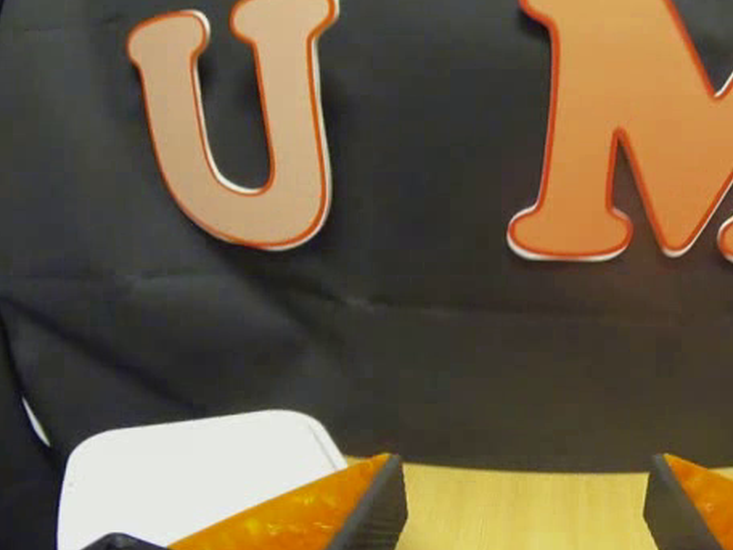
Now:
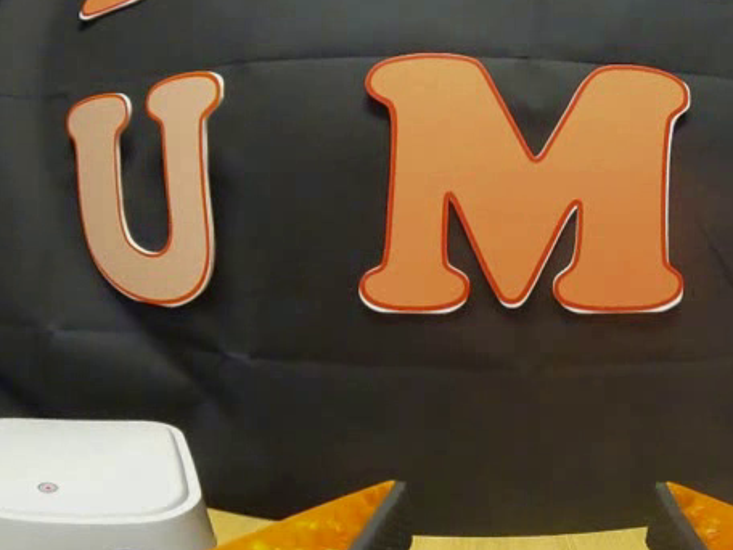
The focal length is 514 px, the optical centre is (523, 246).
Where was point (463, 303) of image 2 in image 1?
[623, 249]
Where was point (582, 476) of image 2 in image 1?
[714, 424]
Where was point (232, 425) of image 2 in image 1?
[349, 375]
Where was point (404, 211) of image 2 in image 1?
[565, 146]
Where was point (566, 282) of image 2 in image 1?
[732, 231]
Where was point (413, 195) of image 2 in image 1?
[577, 128]
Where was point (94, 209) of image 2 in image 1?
[170, 143]
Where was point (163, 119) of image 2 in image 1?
[255, 39]
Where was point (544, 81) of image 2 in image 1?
[725, 9]
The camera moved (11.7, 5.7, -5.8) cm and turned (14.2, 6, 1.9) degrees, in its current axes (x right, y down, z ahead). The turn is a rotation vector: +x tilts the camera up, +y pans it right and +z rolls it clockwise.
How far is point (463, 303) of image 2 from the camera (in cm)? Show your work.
In image 1: (623, 249)
Lens distortion: too large to triangulate
Depth by eye ≈ 55.7 cm
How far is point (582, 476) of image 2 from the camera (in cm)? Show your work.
In image 1: (714, 424)
Lens distortion: too large to triangulate
Depth by eye ≈ 57.6 cm
